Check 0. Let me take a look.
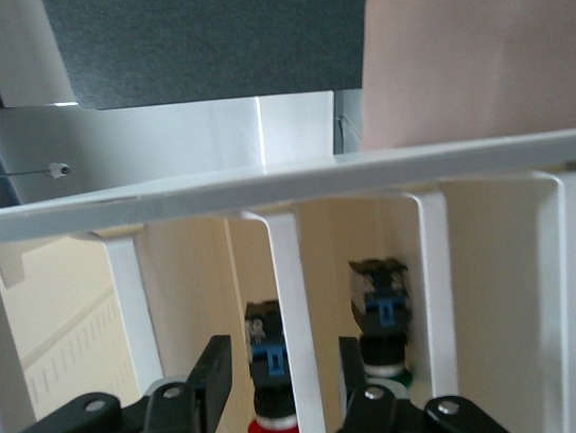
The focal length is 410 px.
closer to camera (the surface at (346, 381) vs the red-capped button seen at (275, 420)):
surface at (346, 381)
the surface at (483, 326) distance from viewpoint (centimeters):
28.3
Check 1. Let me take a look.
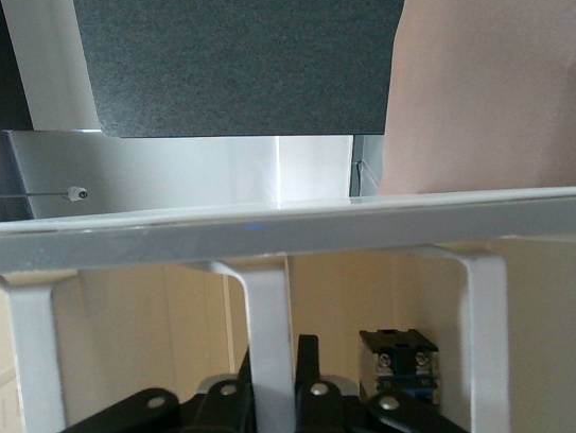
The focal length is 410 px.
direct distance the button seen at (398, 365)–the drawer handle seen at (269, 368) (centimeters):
8.2
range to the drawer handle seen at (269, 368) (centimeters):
12.1
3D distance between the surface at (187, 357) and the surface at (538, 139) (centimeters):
24.0
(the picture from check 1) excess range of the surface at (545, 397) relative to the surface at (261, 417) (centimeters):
8.0
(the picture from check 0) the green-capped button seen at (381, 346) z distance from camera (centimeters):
24.3
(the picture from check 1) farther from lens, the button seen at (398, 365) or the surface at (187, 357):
surface at (187, 357)
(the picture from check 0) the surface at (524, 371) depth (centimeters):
24.0
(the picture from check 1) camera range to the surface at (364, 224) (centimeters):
11.2
